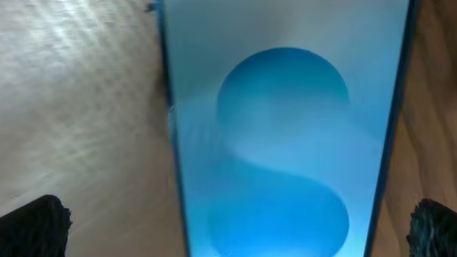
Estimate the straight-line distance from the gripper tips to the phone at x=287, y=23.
About 2.3 inches.
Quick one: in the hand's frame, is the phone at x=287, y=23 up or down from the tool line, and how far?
Up by 1.7 inches.
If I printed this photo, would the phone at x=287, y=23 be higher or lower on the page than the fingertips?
Higher.
